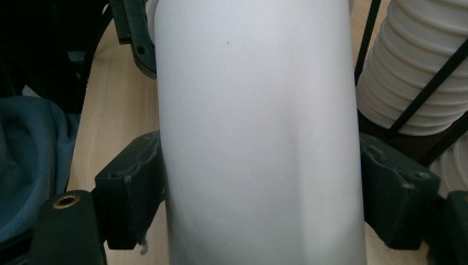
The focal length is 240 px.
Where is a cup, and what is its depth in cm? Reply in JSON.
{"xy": [254, 82], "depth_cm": 6.4}
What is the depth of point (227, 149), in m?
0.065
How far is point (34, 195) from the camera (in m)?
0.198
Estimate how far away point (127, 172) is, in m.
0.065
